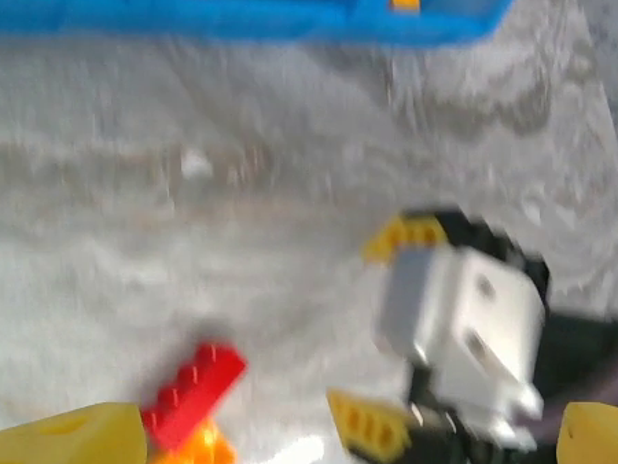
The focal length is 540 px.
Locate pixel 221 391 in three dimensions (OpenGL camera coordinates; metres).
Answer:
(-0.049, -0.090, -0.308)

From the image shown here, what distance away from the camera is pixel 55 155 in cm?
31.0

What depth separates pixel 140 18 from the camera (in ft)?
0.970

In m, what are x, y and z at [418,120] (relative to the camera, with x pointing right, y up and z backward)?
(0.098, 0.100, -0.476)

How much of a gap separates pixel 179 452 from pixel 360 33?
0.985 feet

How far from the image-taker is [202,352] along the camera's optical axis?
320 mm

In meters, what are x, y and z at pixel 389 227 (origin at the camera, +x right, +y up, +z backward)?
(0.044, 0.003, -0.290)

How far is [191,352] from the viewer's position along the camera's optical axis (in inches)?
13.17

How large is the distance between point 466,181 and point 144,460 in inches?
17.65

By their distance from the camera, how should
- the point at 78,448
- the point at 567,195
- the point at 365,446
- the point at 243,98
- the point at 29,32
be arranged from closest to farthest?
1. the point at 78,448
2. the point at 365,446
3. the point at 29,32
4. the point at 243,98
5. the point at 567,195

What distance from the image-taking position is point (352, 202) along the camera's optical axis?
0.420 meters

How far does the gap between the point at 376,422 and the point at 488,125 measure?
1.212ft

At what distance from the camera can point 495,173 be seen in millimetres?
525

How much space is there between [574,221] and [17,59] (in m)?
0.549

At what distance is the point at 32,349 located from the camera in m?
0.290

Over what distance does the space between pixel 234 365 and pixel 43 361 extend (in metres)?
0.100

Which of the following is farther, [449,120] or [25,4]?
[449,120]

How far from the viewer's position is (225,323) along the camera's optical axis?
350 millimetres

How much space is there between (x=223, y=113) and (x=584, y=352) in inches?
10.51

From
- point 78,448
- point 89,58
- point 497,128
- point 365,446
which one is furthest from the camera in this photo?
point 497,128

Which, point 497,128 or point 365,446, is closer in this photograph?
point 365,446

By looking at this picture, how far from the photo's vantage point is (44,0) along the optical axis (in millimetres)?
266

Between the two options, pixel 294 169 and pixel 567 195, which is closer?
pixel 294 169
